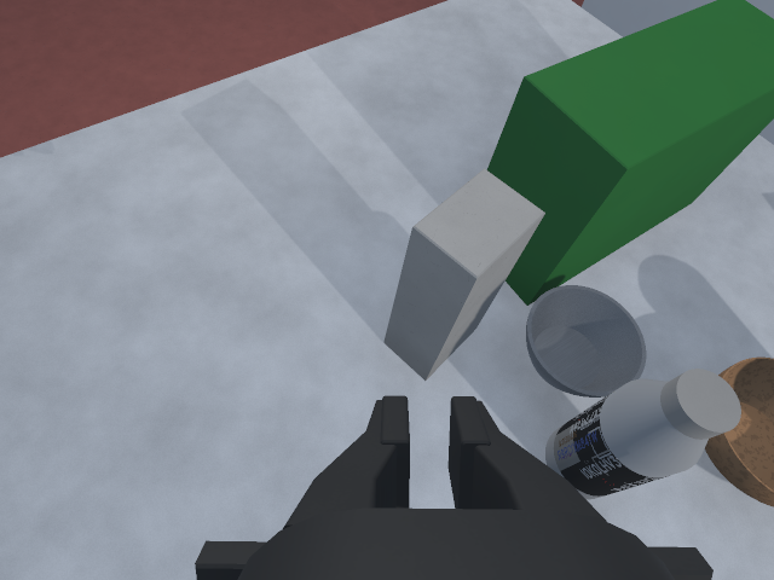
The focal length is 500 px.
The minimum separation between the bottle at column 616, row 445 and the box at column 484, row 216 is 3.5 inches.
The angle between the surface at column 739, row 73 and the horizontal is 0°.
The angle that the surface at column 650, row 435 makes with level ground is 66°.
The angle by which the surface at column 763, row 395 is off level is 52°.
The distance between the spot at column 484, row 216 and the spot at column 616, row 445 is 5.4 inches.
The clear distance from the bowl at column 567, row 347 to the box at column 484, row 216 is 1.1 inches.
